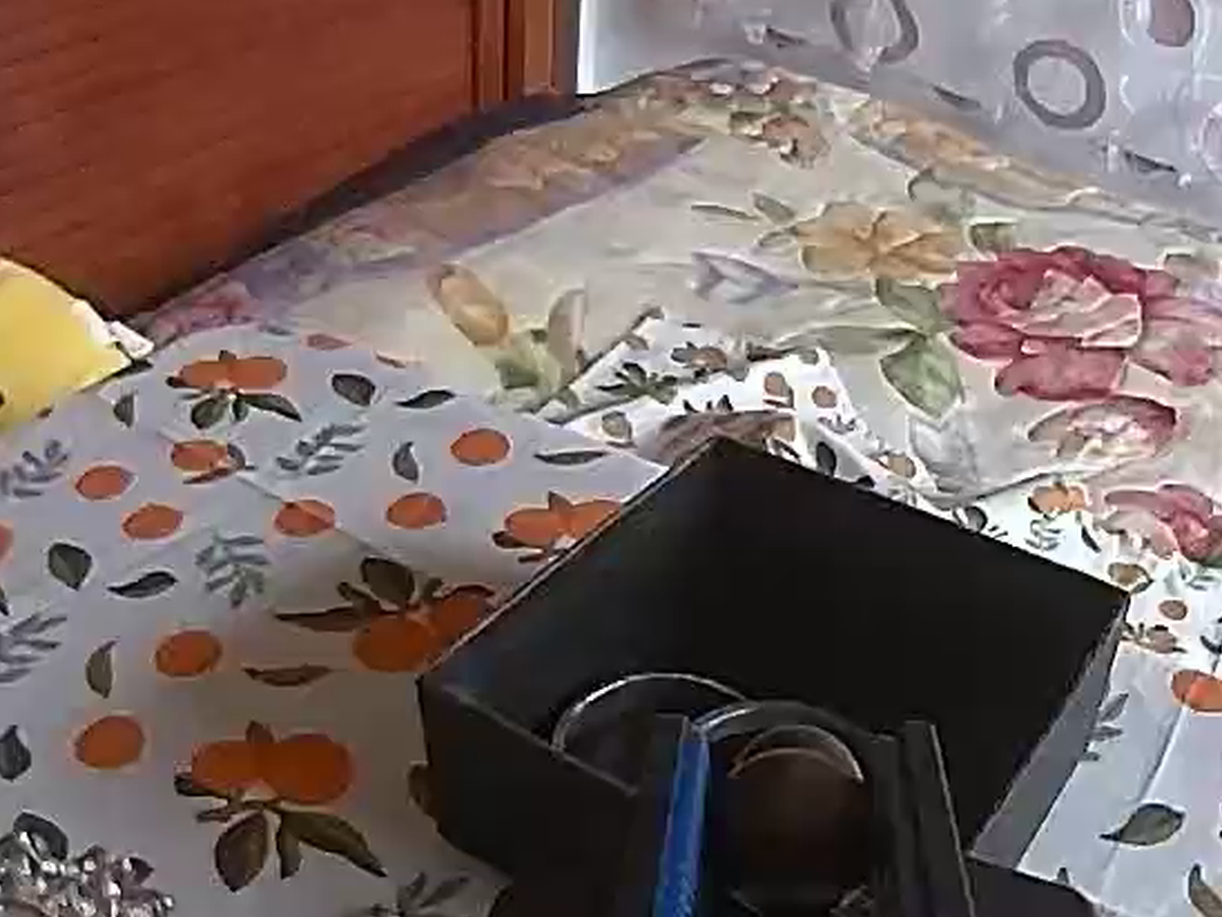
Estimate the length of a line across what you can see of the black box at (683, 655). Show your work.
Actual size ≈ 16.9 cm
Edges: (439, 659), (1111, 650)
Size in pixels = √((1111 - 439)² + (659 - 650)²) = 672 px
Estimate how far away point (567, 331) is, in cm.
107.4
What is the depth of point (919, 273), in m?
1.281
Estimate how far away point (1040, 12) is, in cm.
213.0
